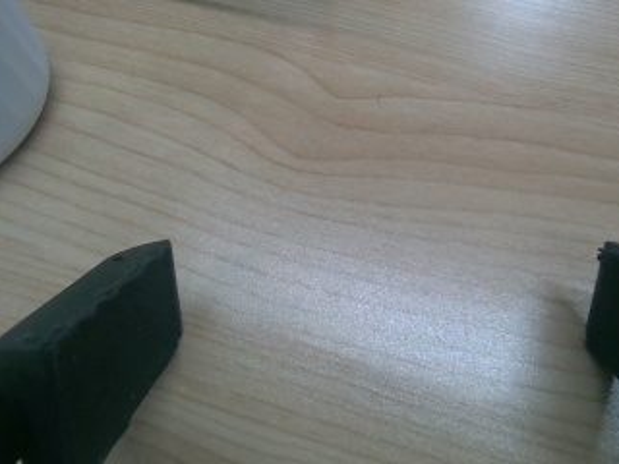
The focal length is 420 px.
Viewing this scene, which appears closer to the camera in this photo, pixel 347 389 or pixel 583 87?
pixel 347 389

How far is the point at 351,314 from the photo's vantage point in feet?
0.32

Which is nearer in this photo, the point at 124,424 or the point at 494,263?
the point at 124,424

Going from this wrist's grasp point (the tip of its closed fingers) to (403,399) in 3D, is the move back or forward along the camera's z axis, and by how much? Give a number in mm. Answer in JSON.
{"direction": "back", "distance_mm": 22}

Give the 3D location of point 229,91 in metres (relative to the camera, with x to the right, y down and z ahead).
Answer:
(-0.025, -0.044, 0.133)

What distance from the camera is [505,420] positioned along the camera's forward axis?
0.09 meters

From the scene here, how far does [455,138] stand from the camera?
0.12m

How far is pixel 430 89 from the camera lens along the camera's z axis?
0.420 feet

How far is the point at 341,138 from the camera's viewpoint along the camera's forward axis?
0.400ft

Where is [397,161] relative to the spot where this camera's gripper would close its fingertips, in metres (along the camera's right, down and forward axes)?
(0.006, -0.026, 0.006)

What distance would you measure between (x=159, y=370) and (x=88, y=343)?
0.02m

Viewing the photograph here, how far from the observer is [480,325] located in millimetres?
95

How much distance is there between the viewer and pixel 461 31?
0.14m

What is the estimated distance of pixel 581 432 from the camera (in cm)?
8.3

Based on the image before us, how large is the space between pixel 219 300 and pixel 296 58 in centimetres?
8.3

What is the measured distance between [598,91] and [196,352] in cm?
13.8

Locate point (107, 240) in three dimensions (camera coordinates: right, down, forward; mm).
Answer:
(-51, 2, 112)

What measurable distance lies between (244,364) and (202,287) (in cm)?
2.2

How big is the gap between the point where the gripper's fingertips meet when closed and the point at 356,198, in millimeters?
17

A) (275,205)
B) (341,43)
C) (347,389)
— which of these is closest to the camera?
(347,389)

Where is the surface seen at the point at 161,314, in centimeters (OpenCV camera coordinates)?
(-2.7, 1.5, 7.9)

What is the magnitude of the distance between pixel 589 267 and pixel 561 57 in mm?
75

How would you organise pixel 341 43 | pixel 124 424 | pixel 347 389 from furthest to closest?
1. pixel 341 43
2. pixel 347 389
3. pixel 124 424

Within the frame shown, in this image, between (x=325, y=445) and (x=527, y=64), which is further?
(x=527, y=64)

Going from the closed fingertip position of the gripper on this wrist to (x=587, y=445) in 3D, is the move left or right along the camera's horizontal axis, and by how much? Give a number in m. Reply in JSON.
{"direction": "right", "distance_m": 0.039}

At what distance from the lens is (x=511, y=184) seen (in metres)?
0.11

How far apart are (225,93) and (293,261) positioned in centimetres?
6.1
